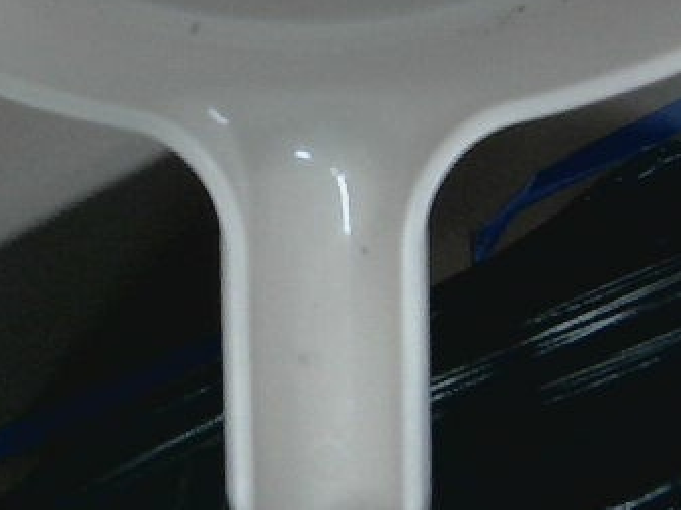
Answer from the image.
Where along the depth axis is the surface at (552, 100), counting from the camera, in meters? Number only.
0.140
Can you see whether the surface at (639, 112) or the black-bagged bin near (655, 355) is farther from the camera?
surface at (639, 112)
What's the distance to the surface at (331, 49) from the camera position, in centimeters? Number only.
18.2
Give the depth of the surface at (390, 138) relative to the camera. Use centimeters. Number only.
14.2
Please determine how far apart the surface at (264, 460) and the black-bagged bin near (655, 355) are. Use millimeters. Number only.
125
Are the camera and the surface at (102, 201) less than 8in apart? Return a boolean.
False
